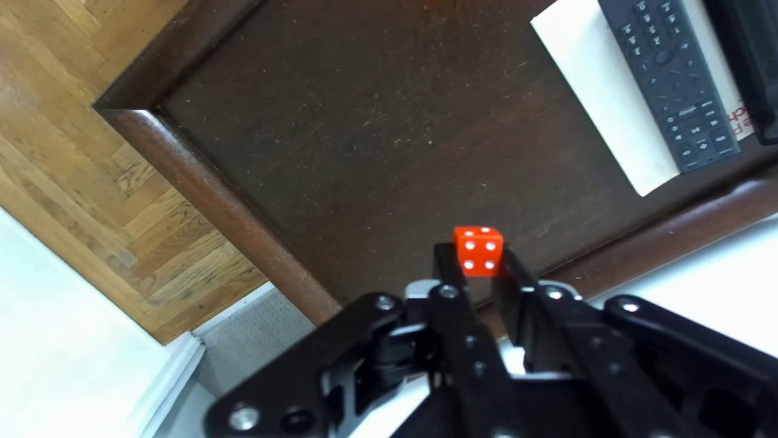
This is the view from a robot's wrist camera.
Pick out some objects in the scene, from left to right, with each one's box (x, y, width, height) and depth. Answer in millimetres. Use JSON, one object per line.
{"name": "white paper envelope", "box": [531, 0, 223, 196], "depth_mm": 355}
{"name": "black remote control", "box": [599, 0, 141, 173], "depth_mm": 325}

